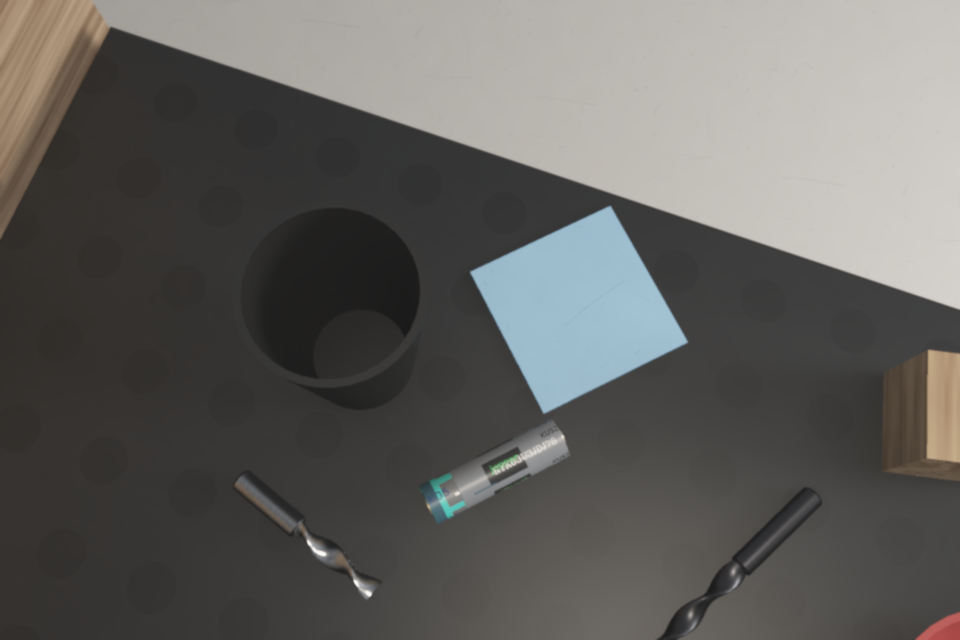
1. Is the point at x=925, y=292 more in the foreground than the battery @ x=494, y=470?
Nope.
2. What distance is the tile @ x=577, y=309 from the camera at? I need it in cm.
45.7
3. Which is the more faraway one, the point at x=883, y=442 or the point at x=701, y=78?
point at x=701, y=78
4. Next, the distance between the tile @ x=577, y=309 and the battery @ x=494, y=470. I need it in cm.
8.7
